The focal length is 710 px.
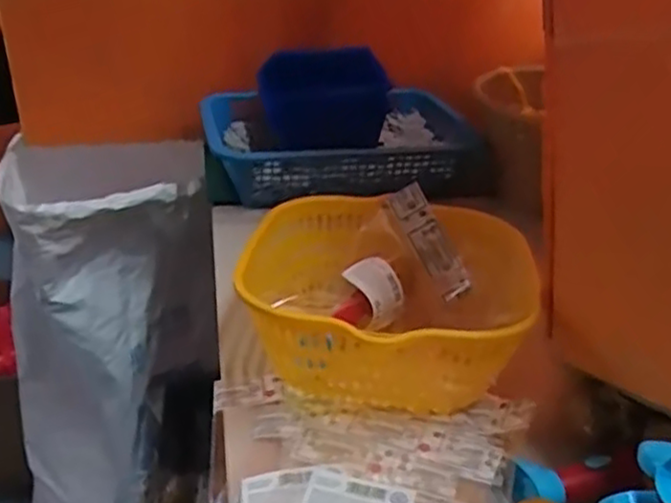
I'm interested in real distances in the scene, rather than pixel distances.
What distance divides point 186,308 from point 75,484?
1.006 feet

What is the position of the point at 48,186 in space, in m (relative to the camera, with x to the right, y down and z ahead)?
(-0.331, -0.074, 0.813)

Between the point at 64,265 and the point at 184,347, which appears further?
the point at 184,347

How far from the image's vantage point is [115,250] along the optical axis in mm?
875

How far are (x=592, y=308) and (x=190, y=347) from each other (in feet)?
2.269

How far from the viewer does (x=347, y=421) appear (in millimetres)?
441

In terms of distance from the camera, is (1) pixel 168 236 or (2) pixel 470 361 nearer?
(2) pixel 470 361

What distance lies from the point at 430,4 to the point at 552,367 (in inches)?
28.26

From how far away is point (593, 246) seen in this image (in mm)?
413

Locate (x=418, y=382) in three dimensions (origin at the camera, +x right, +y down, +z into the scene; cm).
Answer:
(5.0, 7.9, 42.5)

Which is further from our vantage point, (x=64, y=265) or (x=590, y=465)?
(x=64, y=265)

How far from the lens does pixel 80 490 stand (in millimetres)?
1035

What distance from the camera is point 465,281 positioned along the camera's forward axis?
1.806 ft

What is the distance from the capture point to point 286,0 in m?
0.846

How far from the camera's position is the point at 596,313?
41.8 cm

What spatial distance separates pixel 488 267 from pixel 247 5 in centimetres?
46.5

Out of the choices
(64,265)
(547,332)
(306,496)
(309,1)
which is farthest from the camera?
(309,1)

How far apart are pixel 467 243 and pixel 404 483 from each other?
8.24 inches

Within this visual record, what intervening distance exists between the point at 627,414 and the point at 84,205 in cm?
58.2

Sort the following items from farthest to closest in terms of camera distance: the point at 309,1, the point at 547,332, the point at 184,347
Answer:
the point at 184,347, the point at 309,1, the point at 547,332

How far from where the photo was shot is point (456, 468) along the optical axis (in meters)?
0.411

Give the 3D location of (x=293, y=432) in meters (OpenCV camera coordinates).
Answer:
(-0.026, 0.112, 0.437)

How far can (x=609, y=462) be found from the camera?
1.303 ft
